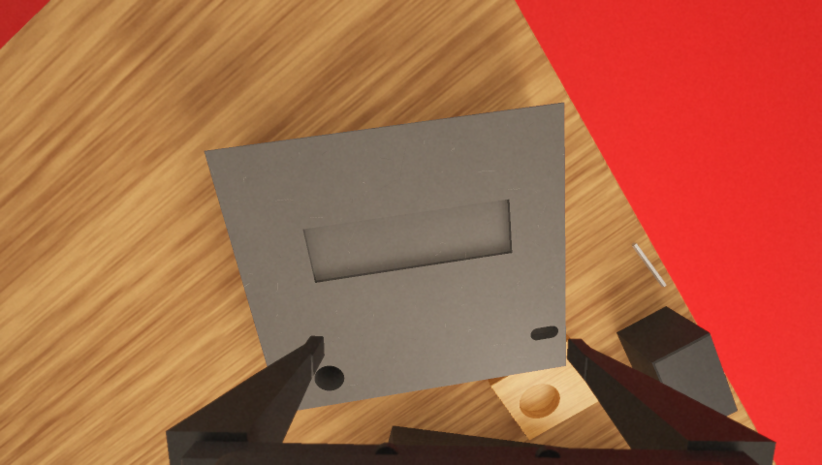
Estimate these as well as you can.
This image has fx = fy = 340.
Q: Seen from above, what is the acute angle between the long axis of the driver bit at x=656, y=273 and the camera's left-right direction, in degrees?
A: 48°
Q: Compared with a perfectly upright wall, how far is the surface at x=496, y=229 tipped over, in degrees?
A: 90°
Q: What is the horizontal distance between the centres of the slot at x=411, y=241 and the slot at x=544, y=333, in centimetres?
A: 11.1 centimeters
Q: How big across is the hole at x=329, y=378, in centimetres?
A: 1.9 centimeters
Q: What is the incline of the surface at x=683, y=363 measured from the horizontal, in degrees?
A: 0°
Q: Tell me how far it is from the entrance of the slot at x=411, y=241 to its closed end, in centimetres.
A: 0.3 centimeters
